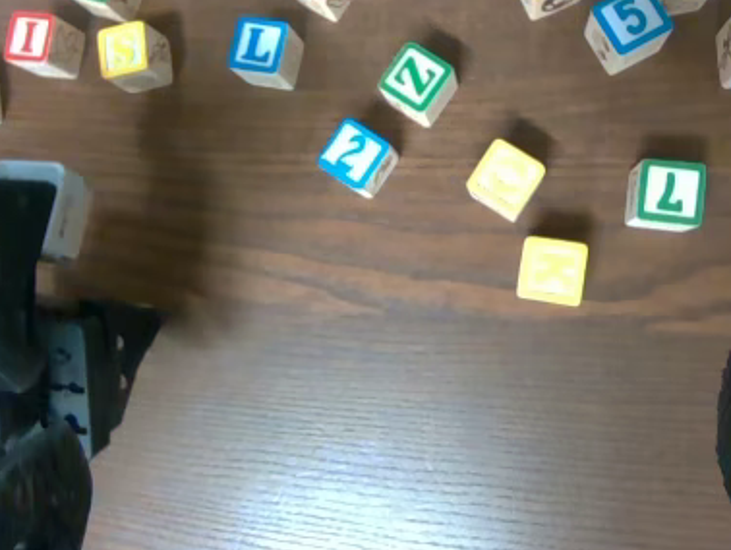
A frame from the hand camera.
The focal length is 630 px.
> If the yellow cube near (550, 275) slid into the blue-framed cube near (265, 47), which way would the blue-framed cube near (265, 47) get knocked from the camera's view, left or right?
left
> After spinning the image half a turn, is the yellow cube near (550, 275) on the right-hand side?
no
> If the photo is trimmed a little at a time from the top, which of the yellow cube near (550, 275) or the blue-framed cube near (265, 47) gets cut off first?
the blue-framed cube
